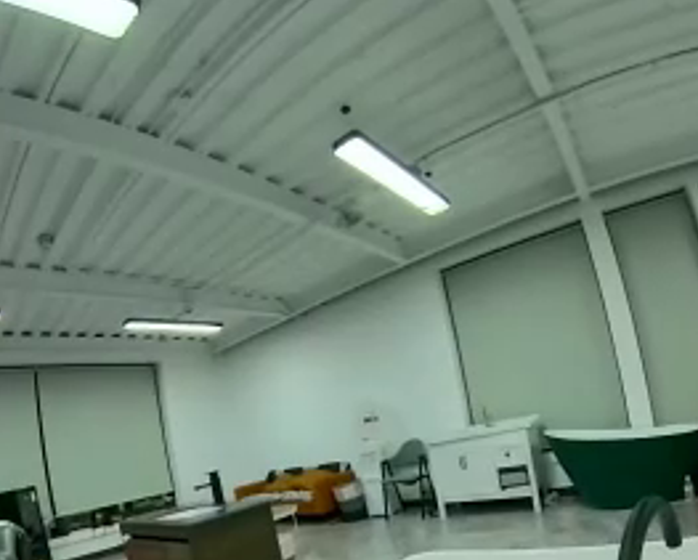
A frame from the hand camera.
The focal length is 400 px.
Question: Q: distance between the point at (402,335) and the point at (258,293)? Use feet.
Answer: About 6.2 feet, straight-line.

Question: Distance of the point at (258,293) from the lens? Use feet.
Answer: I'd estimate 16.7 feet.

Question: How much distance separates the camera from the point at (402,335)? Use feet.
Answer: About 14.9 feet from the camera.

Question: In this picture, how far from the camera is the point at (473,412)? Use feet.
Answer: It's roughly 12.7 feet from the lens.

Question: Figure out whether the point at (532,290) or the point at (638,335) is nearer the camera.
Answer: The point at (638,335), I think.

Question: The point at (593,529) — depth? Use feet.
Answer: 6.8 feet, roughly.

